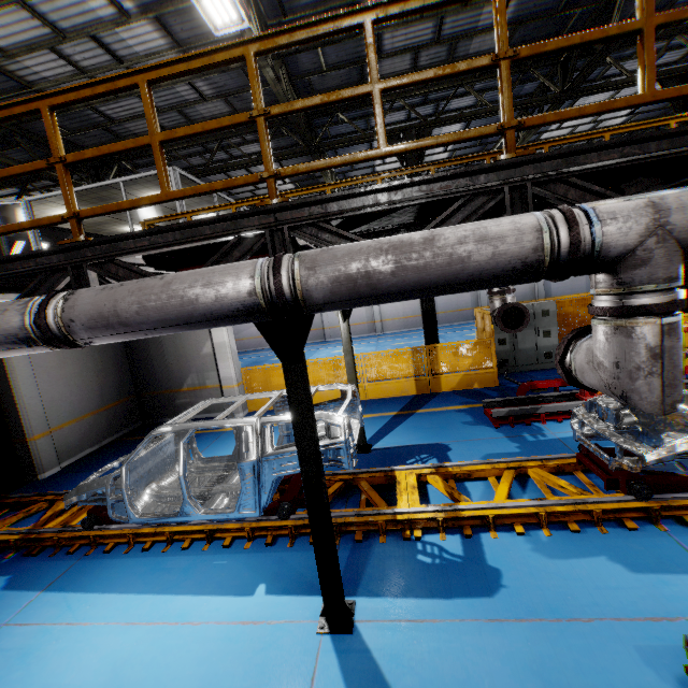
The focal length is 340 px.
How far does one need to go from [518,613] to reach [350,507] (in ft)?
8.66

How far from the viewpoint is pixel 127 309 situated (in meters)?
2.70

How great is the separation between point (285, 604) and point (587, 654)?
2.93 meters

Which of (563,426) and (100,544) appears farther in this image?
(563,426)

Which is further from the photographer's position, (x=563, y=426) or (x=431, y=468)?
(x=563, y=426)

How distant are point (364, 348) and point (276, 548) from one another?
16460 mm

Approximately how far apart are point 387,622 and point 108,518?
4.74 meters

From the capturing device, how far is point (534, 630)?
322 centimetres

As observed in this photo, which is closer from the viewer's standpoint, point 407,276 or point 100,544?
point 407,276

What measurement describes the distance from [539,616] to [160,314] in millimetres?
4454

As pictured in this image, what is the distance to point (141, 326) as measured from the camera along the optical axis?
276cm

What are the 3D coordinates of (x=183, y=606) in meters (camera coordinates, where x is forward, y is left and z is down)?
(4.07, 1.90, 3.11)

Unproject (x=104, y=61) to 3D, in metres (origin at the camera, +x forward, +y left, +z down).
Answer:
(7.62, 5.30, -6.25)

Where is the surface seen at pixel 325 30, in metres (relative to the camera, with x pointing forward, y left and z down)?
(2.78, 0.15, -2.53)

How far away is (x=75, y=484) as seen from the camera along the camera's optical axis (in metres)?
7.87

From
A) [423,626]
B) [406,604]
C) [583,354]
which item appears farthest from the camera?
[406,604]

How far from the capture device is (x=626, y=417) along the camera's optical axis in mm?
5395

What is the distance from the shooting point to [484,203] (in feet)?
9.19

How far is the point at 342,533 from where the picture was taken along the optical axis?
16.2ft

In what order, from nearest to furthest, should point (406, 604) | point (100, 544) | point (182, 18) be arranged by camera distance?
point (406, 604) < point (100, 544) < point (182, 18)

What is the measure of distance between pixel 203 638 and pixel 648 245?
527 cm

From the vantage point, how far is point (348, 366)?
7125 mm

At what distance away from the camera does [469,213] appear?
9.29 ft
